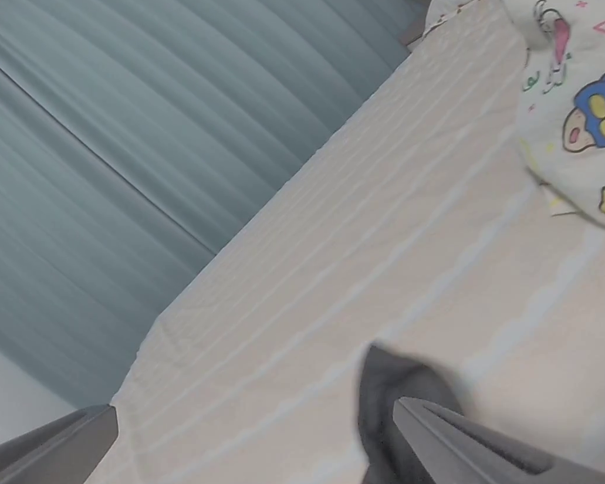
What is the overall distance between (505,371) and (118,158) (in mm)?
1485

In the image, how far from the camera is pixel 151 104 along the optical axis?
3.818 ft

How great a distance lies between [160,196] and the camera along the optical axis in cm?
128.3

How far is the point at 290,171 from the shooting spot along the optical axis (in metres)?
1.339

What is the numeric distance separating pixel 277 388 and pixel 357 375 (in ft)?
0.323

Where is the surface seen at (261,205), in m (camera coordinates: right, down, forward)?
(-0.183, -0.166, 1.365)

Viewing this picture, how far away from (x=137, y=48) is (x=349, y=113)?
38.70 inches

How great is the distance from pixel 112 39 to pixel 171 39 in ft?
0.912

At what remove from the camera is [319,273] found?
15.64 inches

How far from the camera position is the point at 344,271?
35.5cm

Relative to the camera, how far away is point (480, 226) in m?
0.242

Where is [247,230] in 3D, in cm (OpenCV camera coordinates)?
(-17.7, -3.9, 98.1)

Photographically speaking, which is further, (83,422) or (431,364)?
(431,364)

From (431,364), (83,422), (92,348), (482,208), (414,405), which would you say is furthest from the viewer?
(92,348)

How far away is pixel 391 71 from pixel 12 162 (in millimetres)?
1909

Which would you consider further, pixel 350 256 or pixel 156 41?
pixel 156 41

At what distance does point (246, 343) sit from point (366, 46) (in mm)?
1381

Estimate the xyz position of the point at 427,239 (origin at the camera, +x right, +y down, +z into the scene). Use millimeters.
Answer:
(119, -3, 286)

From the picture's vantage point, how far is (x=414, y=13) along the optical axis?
126.1 cm

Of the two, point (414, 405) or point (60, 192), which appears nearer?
point (414, 405)

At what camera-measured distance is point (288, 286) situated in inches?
17.31

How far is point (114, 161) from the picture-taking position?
3.941 feet

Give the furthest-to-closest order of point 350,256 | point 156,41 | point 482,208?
1. point 156,41
2. point 350,256
3. point 482,208
